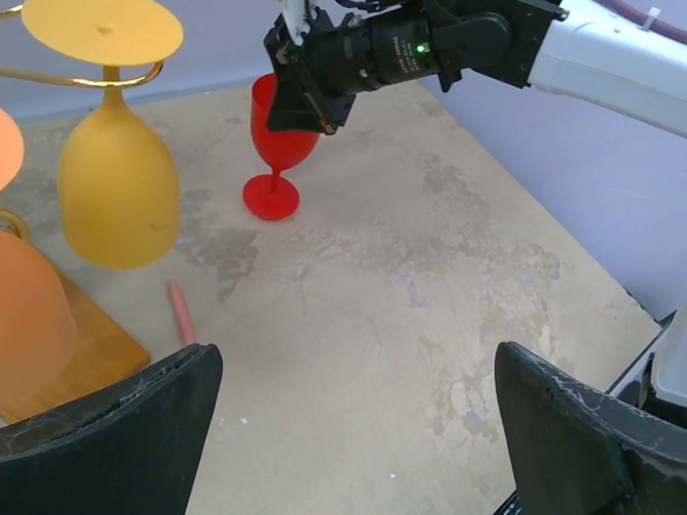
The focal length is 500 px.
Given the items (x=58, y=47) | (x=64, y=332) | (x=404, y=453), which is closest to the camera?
(x=58, y=47)

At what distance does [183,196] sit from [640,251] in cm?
71.0

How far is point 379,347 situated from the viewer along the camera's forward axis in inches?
23.81

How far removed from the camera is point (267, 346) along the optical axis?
0.57 meters

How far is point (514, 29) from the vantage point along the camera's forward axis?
34.3cm

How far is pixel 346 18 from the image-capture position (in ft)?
1.37

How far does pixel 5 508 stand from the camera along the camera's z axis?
0.217ft

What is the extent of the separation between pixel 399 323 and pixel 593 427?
558 mm

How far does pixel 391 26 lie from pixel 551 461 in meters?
0.36

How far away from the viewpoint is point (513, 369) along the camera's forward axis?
12.4cm

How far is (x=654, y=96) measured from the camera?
0.33 metres

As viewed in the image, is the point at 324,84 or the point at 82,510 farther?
the point at 324,84

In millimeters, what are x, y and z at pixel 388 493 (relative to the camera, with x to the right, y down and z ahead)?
(47, 243, 506)

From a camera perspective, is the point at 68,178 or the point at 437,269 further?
the point at 437,269

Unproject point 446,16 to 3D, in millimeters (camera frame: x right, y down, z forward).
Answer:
(74, -173, 358)

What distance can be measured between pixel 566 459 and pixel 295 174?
2.224 feet

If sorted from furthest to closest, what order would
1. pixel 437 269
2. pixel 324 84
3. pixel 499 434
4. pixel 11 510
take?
pixel 437 269 → pixel 499 434 → pixel 324 84 → pixel 11 510

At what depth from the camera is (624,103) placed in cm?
34.0

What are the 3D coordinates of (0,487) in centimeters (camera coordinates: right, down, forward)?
(-4.3, 2.9, 6.5)

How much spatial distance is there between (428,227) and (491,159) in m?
0.25

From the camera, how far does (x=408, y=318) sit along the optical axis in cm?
64.1

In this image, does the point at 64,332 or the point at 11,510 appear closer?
the point at 11,510
